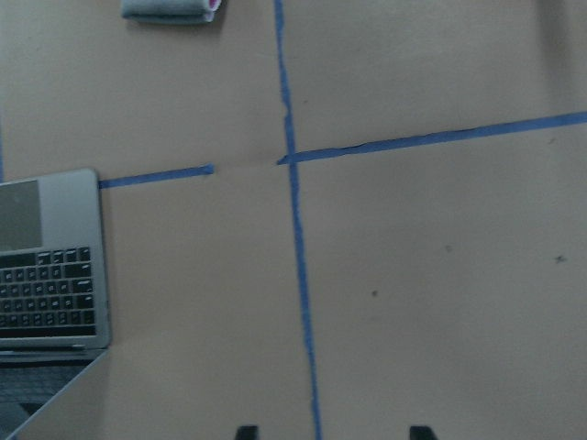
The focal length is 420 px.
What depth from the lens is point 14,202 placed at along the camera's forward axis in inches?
20.98

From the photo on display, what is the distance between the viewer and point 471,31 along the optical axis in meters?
0.40

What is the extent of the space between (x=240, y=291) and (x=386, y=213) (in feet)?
0.57

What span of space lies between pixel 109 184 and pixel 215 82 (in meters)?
0.18

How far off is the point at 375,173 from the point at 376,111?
63mm

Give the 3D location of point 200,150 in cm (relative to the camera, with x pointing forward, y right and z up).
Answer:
(47.4, -10.5, 7.6)

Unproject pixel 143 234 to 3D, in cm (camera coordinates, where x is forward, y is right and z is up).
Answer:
(48.9, -17.4, -1.8)

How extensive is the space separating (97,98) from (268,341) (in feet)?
1.16

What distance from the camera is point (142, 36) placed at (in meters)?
0.50

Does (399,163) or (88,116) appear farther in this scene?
(88,116)

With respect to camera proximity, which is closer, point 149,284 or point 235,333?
point 235,333

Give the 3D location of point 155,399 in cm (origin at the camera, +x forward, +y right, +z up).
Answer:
(47.7, -15.7, -20.3)

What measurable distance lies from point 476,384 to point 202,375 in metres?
0.28

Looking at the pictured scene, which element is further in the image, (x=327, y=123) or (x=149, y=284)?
(x=149, y=284)

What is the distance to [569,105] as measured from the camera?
0.38 m

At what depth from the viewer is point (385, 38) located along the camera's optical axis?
42.4 centimetres

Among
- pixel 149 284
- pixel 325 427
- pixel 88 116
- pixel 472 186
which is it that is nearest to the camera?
pixel 472 186

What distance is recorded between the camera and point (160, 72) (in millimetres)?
492

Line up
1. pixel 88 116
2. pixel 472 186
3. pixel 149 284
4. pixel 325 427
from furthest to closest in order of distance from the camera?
pixel 88 116
pixel 149 284
pixel 325 427
pixel 472 186

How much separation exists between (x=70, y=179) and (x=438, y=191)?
42.2cm

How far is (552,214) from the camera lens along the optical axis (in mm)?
376

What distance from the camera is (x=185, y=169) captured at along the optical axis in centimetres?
47.9

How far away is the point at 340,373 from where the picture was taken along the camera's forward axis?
421 mm
